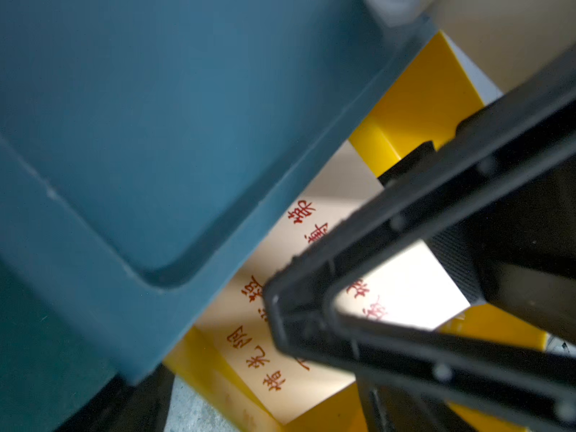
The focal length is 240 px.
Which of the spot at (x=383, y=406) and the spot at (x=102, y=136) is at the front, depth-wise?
The spot at (x=102, y=136).
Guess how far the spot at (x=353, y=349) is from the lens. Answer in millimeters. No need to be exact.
70 mm.
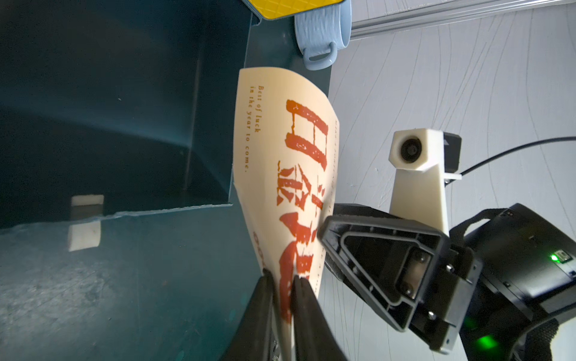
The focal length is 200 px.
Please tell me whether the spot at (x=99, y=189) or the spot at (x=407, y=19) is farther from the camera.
The spot at (x=407, y=19).
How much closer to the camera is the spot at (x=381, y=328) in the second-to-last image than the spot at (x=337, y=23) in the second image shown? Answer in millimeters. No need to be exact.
267 mm.
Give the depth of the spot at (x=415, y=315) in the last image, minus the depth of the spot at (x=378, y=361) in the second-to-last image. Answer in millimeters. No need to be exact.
72 mm.
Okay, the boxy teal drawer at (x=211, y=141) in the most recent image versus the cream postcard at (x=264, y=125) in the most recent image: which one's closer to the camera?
The cream postcard.
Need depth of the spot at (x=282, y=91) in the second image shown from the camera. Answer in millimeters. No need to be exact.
103 mm.
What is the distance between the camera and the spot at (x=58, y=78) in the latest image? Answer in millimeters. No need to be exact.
123 mm.
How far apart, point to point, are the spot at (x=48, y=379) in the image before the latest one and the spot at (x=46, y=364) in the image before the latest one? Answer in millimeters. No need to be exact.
12 mm.
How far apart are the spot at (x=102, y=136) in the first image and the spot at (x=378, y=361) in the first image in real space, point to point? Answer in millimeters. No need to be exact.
82 mm.
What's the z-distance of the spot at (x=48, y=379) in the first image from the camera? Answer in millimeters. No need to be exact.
185 mm.
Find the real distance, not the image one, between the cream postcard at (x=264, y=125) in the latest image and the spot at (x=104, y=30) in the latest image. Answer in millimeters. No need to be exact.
139 mm.
